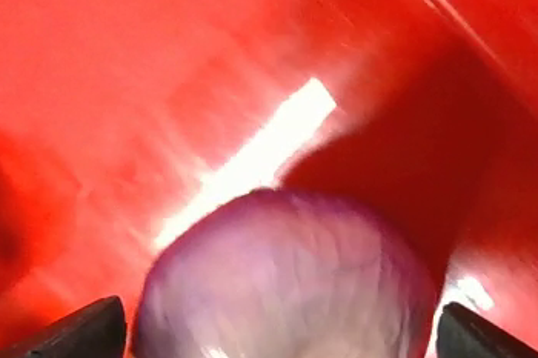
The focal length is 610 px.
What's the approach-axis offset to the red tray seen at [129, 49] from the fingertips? around 8.3 cm
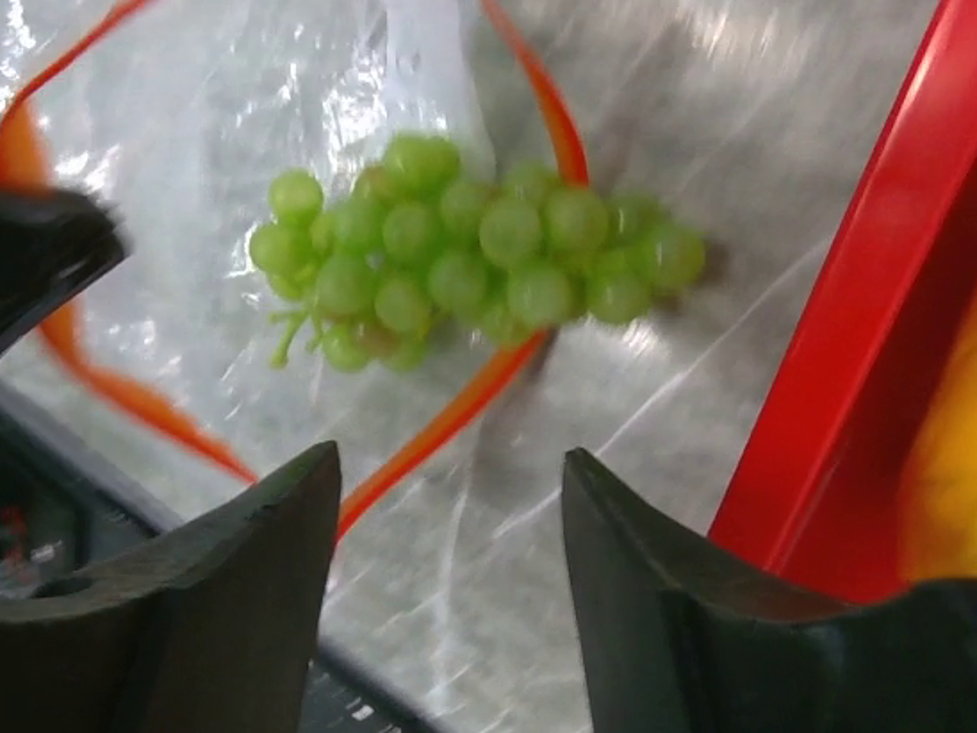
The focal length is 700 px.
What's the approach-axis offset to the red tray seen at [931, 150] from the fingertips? around 1.6 cm
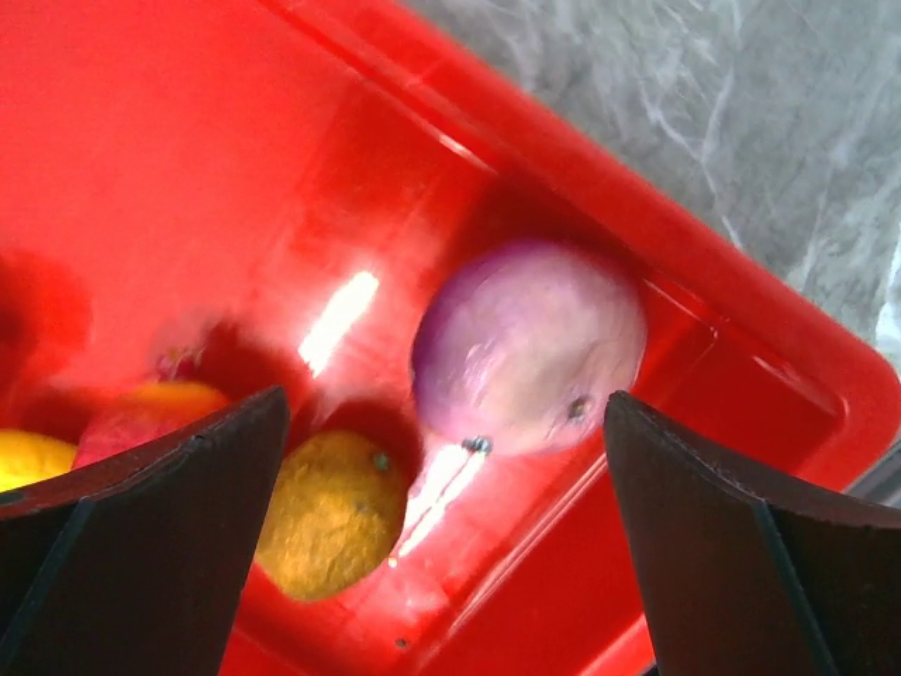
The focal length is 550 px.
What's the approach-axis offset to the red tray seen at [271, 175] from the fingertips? around 9.9 cm
